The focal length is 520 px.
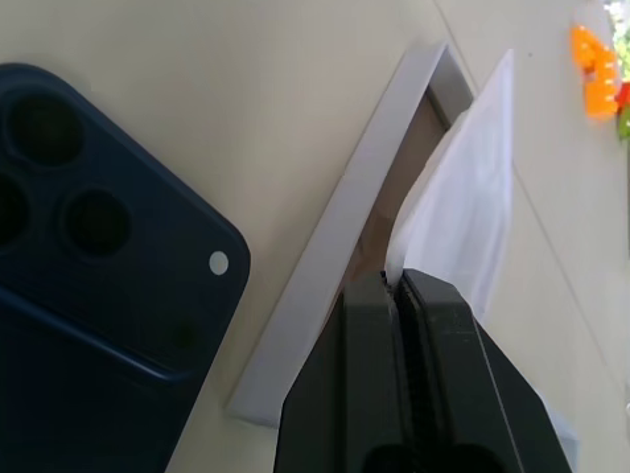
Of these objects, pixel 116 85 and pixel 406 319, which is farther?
pixel 116 85

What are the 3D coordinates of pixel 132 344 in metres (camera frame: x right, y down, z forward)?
(-0.037, 0.022, 0.109)

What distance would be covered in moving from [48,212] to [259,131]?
0.059 meters

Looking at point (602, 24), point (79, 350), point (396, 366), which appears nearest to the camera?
point (396, 366)

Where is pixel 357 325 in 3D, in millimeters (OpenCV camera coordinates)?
(6, 12, 71)

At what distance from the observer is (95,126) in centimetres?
10.7

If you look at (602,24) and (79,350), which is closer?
(79,350)

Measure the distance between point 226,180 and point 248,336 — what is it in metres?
0.040

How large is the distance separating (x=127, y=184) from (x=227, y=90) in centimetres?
3.9

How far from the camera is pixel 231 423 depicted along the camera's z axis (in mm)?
125

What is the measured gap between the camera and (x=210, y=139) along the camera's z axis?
0.128 metres

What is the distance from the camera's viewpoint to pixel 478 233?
0.504 ft

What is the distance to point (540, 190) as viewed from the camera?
33.0 centimetres

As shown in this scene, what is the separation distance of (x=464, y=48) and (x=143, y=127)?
0.184 m

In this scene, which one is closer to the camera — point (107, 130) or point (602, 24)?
point (107, 130)

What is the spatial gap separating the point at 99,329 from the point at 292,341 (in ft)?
0.167

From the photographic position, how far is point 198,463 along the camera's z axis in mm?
117

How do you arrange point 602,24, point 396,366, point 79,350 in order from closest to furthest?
point 396,366 < point 79,350 < point 602,24

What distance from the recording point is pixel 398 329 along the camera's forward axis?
0.073 metres

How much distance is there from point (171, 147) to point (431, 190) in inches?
2.35

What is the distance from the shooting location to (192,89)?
0.126m

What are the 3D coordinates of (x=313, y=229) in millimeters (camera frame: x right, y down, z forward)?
(0, -2, 154)

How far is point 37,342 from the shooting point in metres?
0.097
